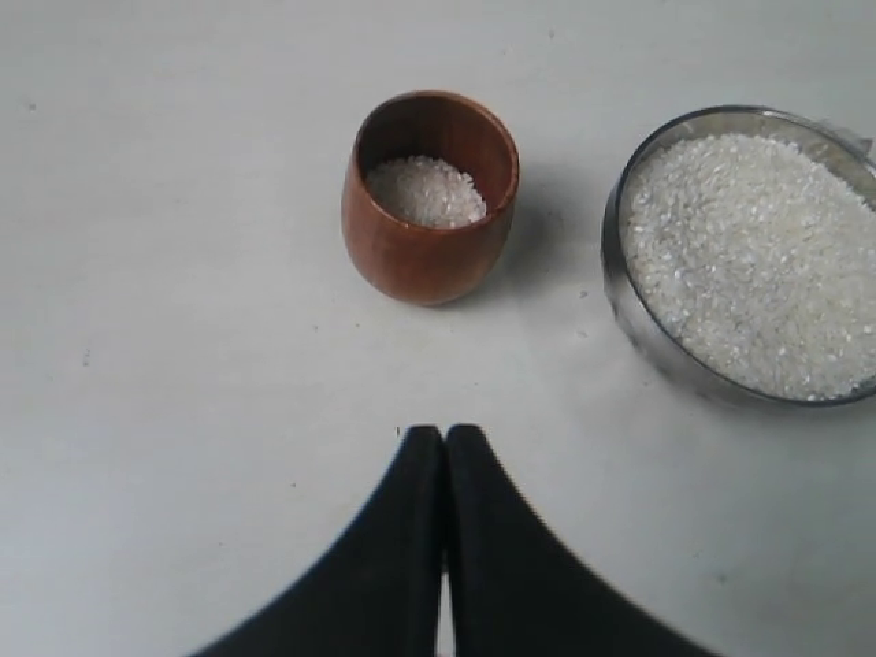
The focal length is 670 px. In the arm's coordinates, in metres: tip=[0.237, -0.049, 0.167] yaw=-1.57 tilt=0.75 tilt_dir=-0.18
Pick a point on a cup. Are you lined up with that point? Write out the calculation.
Cup: at (429, 205)
Going straight down, the gripper lands at: (370, 529)
Gap right in the picture ~ 0.019 m
Gap up in the picture ~ 0.139 m
Picture right, in the arm's axes = (cos(yaw), sin(yaw)) = (cos(-1.57), sin(-1.57)) = (0.001, -1.000)
Picture up, in the arm's axes = (-sin(yaw), cos(yaw)) = (1.000, 0.001)
Move = gap right * picture right + gap up * picture up = 0.019 * (0.001, -1.000) + 0.139 * (1.000, 0.001) = (0.139, -0.019) m
Goal = tip + move = (0.237, -0.049) + (0.139, -0.019) = (0.376, -0.068) m
Distance to move = sqrt(0.139**2 + (-0.019)**2) = 0.140 m
Lined up (within 0.02 m)? 0.140 >= 0.02, so no
